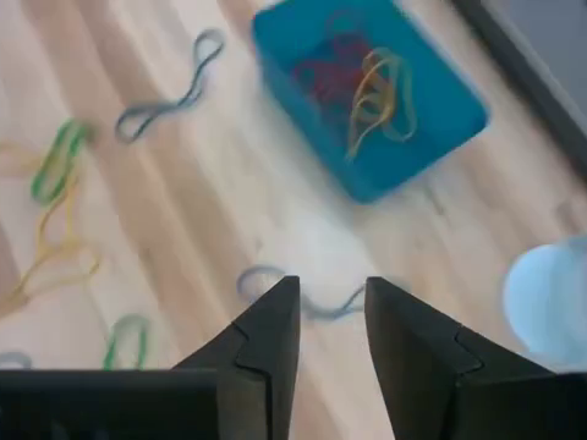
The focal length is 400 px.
How far off are the gripper fingertips from the teal bin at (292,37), in cm? A rough figure will do. Just the number.
32

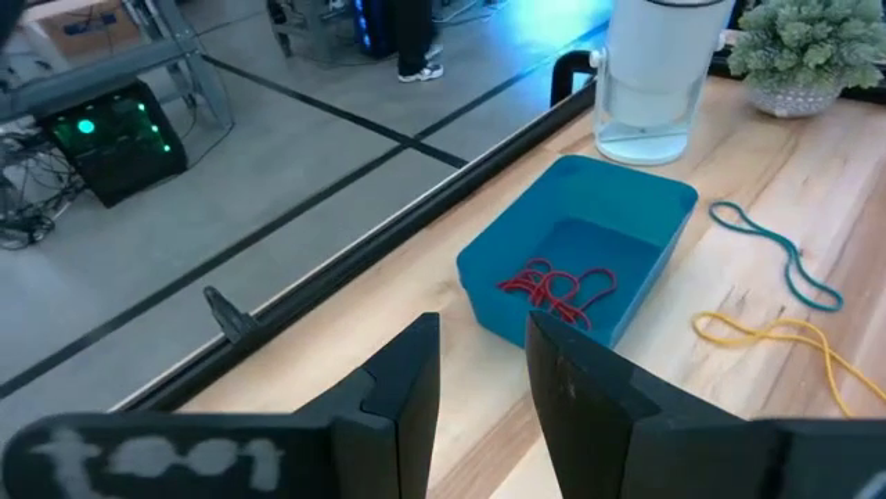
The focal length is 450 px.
How far off are the gripper fingertips from the teal bin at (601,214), in cm? A rough figure will do. Just the number.
36

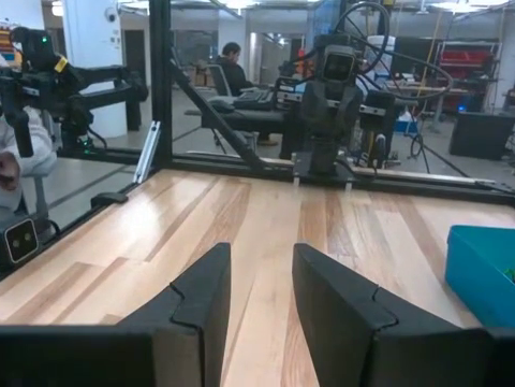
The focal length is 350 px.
How far off are the gripper fingertips from the teal bin at (491,291), in cm? A rough figure will do. Just the number.
34

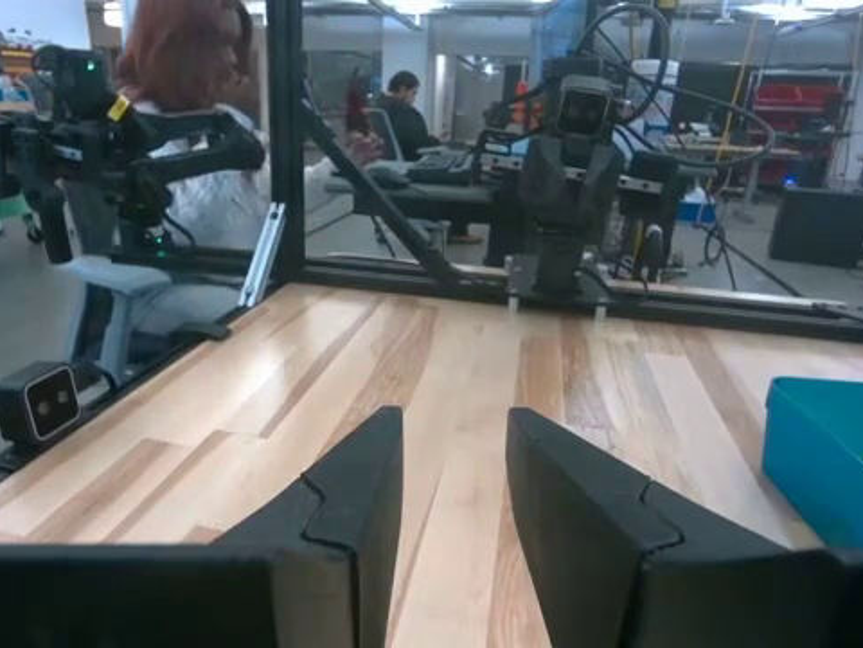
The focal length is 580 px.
How far off are the gripper fingertips from the teal bin at (820,440), in cm? A rough figure will do. Just the number.
35

